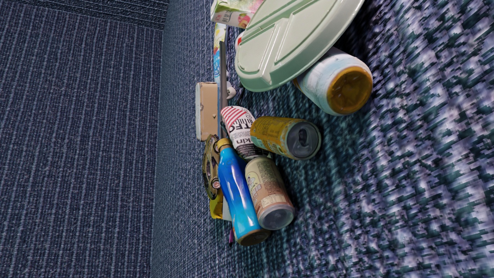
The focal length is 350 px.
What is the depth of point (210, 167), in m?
0.832
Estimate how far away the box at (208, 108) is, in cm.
100.8
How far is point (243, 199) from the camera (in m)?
0.636
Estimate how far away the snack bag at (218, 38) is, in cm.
102.2
